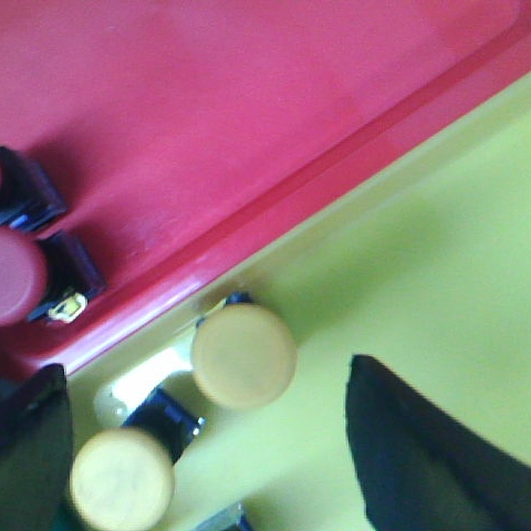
would 6 centimetres of forward travel leave the gripper short of the yellow tray at pixel 427,271
Format: JSON
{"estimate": true}
What's the left-right and up-down distance between where the gripper is pointing and the red tray at pixel 194,127, in centimeters? Format: JSON Positive means right and up.
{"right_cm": -1.0, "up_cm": 3.4}
gripper has to go left to reach the yellow tray at pixel 427,271? Format: JSON
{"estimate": false}
